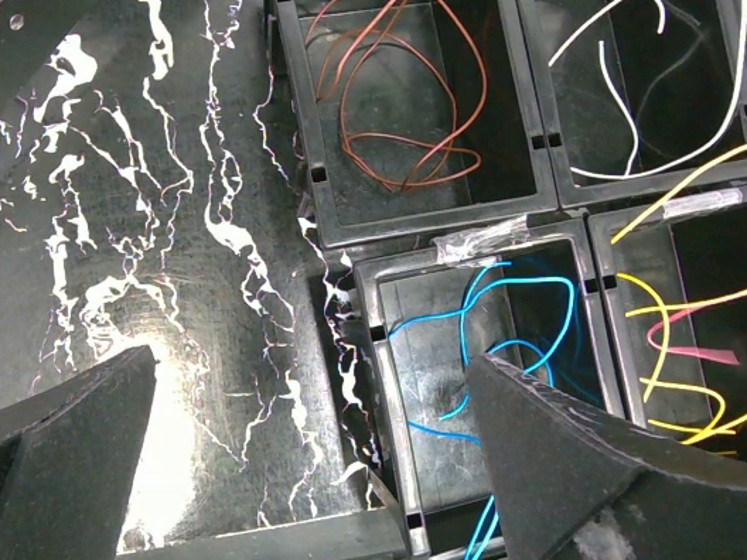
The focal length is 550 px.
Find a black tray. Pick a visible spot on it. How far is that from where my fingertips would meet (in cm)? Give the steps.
Where the fingertips would meet: pixel (314, 366), depth ≈ 14.9 cm
Black tray: pixel (399, 99), depth ≈ 34.1 cm
Forward = object depth - fingertip depth = 34.1 - 14.9 = 19.2 cm
Right of the fingertips ≈ 5.0 cm
Down from the fingertips ≈ -14.1 cm
Straight-line distance = √(forward² + right² + down²) = √(19.2² + 5.0² + (-14.1)²) = 24.3 cm
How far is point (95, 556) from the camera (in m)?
0.107
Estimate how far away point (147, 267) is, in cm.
32.2
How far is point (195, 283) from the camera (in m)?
0.325
